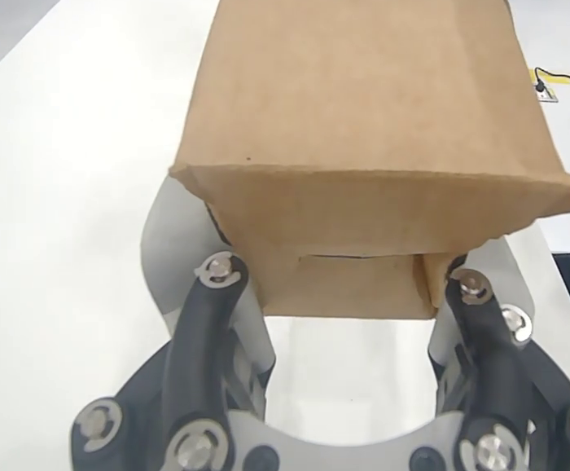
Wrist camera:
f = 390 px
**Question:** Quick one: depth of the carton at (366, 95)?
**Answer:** 73 mm.

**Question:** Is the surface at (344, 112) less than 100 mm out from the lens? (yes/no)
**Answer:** Yes.

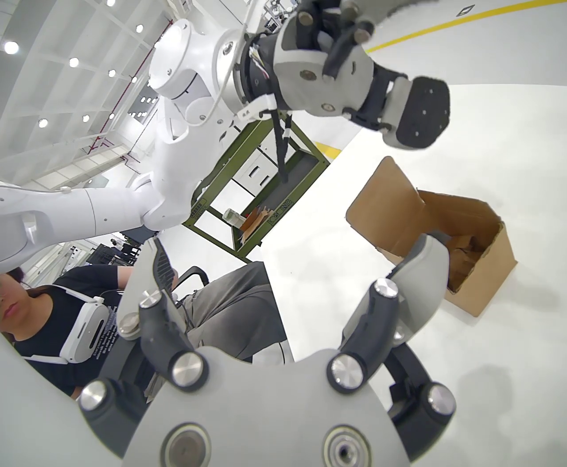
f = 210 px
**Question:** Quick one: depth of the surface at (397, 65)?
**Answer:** 1667 mm.

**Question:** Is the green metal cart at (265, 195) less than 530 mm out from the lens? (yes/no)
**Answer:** No.

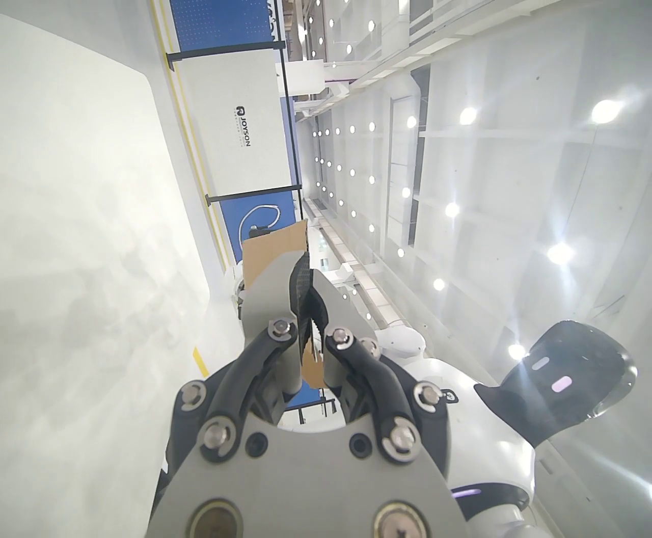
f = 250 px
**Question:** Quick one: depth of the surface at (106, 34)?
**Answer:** 1294 mm.

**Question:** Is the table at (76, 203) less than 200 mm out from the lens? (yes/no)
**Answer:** No.

